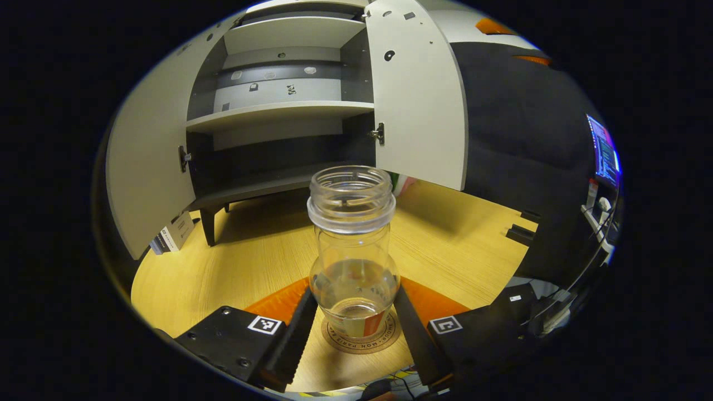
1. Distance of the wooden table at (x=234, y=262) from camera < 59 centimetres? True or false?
True.
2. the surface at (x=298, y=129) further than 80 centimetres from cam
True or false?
False.
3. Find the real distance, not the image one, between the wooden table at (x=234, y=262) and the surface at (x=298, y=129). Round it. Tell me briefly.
Looks like 49 centimetres.
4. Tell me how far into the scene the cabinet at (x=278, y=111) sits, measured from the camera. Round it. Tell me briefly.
Roughly 33 centimetres.
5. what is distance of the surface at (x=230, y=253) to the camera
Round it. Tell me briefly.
Somewhere near 31 centimetres.
